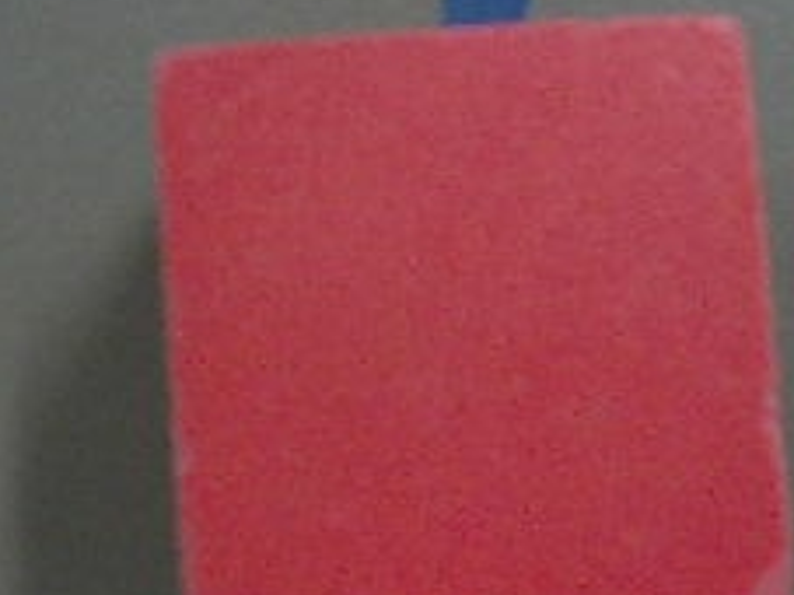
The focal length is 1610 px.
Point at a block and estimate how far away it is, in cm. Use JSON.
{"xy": [470, 344], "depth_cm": 13.4}
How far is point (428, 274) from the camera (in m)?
0.135
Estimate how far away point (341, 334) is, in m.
0.135
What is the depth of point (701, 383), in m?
0.134
